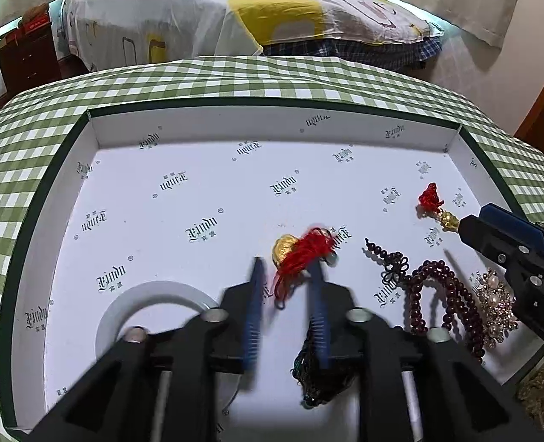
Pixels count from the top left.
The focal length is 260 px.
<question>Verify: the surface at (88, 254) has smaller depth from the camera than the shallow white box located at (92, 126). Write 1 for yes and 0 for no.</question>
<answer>1</answer>
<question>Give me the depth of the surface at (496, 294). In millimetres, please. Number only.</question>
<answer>124</answer>
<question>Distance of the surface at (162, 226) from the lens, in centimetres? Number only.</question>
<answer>14.1</answer>
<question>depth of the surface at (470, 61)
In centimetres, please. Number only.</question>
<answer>97.0</answer>
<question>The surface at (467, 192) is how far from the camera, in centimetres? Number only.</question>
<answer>18.8</answer>
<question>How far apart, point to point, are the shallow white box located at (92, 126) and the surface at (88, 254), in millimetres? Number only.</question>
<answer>100</answer>
